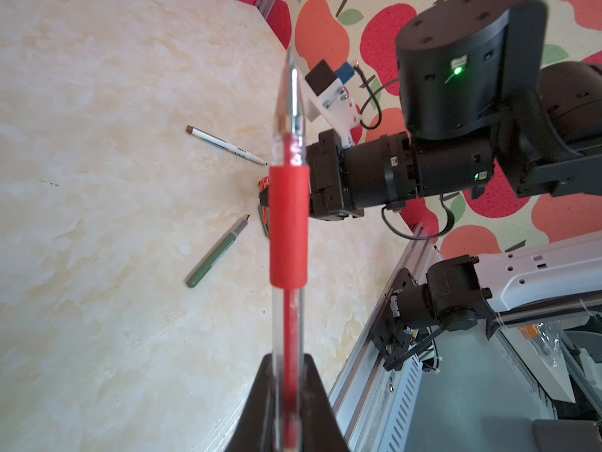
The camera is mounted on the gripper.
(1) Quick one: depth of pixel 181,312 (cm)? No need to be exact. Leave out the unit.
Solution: 25
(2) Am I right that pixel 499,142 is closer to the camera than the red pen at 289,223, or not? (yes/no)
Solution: No
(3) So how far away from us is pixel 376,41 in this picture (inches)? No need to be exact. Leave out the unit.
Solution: 24
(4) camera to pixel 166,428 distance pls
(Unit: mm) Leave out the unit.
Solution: 210
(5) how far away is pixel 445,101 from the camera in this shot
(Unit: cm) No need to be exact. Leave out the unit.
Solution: 16
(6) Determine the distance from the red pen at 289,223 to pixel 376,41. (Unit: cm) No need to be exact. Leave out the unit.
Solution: 71
